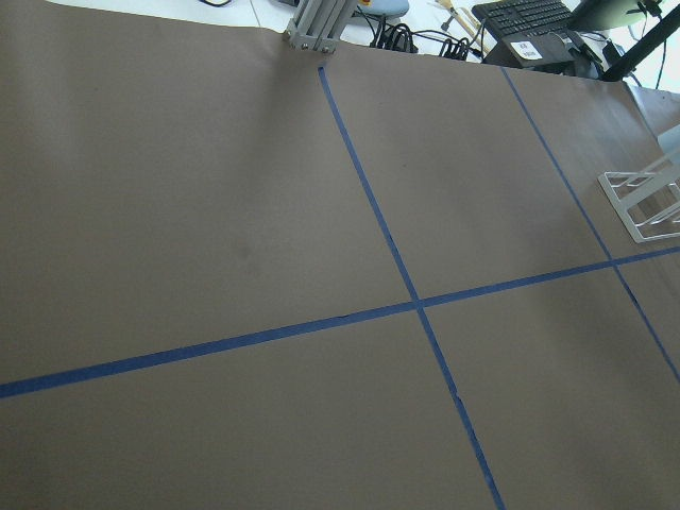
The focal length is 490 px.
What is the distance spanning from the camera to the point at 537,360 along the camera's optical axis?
1.922 ft

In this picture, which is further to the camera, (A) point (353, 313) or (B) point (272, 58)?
(B) point (272, 58)

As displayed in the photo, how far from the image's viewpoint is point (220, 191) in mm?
501

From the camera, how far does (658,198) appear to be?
0.92m

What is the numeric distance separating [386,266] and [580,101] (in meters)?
0.67

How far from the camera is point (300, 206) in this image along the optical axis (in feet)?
1.76

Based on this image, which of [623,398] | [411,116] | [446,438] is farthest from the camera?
[411,116]

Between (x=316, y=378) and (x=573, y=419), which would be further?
(x=573, y=419)

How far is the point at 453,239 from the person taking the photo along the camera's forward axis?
62.1 centimetres

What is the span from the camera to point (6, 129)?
1.418 feet

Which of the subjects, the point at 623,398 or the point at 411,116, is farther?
the point at 411,116

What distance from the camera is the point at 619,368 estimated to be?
646 millimetres

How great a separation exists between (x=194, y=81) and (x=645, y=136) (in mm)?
934

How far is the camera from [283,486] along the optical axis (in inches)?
15.57

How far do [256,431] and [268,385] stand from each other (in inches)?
1.58

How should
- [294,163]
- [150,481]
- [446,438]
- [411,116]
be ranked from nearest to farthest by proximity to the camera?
[150,481]
[446,438]
[294,163]
[411,116]

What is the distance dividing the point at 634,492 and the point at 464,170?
0.44 metres

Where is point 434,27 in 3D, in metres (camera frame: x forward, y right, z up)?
(1.053, 0.199, 0.492)

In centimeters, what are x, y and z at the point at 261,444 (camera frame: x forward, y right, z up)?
(40.3, -6.4, -15.2)

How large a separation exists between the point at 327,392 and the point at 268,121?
316mm

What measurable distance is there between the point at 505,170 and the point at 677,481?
0.46 metres

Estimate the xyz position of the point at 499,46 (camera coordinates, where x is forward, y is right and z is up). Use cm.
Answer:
(104.0, 33.5, 44.6)

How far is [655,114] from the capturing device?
1.11m
